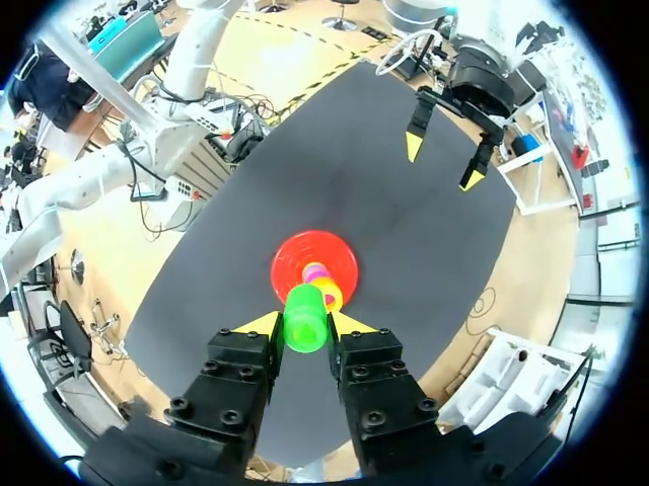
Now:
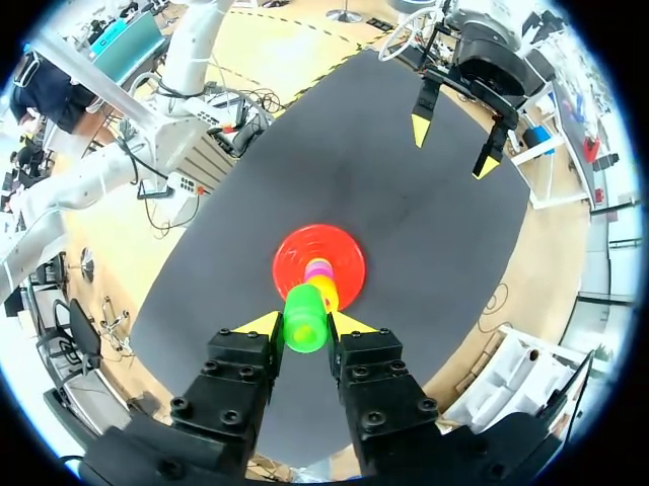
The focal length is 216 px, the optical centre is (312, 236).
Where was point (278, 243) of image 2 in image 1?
[275, 248]
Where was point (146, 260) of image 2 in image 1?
[137, 263]
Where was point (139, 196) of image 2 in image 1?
[133, 198]
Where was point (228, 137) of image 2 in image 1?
[223, 142]
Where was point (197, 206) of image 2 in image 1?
[190, 210]
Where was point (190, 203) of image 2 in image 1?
[183, 206]
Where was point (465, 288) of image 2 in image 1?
[453, 291]
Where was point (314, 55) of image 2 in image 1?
[309, 62]
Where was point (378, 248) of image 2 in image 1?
[370, 254]
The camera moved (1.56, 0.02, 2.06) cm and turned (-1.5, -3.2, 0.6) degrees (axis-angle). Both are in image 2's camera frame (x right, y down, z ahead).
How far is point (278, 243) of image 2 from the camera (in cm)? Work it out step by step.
Same point in image 1: (275, 248)
Lens distortion: small
Without the rotation = (275, 248) rotated by (1.5, 3.2, -0.6) degrees = (287, 243)
Disparity in x = 287 - 278 = 9 px, too small to triangulate
Estimated depth ≈ 41.4 cm
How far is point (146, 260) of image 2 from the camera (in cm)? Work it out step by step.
Same point in image 1: (137, 263)
Lens distortion: too large to triangulate
Estimated depth ≈ 124.1 cm
